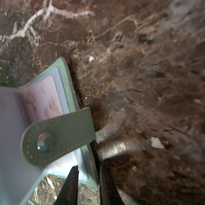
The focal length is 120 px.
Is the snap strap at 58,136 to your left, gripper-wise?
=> Yes.
